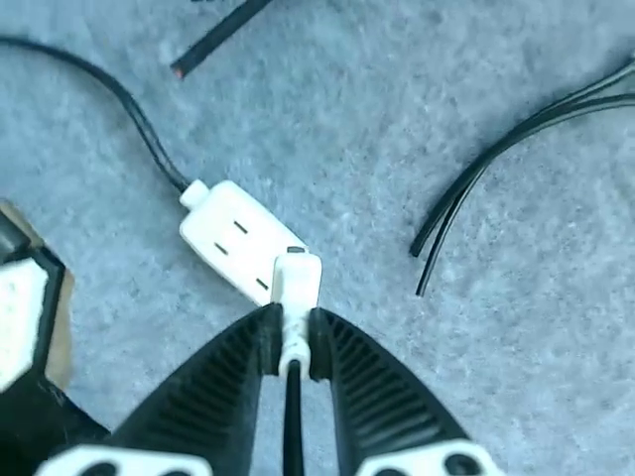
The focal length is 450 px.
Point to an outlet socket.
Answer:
(230, 241)

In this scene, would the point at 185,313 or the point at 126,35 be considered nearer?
the point at 126,35

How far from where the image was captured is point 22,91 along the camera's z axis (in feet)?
0.596

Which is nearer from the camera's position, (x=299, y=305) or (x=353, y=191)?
(x=299, y=305)

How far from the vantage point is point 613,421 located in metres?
0.227

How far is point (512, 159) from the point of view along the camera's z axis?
191 mm

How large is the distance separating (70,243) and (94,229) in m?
0.013

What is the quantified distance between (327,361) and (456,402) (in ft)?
0.459

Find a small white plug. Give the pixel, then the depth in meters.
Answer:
(296, 279), 0.134 meters

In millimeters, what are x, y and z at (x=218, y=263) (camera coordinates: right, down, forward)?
(-45, 10, 184)

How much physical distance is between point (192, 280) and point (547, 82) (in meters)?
0.173

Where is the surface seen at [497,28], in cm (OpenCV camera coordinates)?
(6.6, -8.3, 17.7)

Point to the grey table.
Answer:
[517,377]

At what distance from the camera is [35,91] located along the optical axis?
0.182 m

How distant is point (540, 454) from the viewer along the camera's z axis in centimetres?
23.1

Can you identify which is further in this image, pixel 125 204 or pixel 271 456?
pixel 271 456

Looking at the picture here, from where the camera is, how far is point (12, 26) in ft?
0.572

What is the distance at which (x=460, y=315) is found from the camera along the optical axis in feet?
0.691

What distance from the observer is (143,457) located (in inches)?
2.94

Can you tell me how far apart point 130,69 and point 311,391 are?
164mm
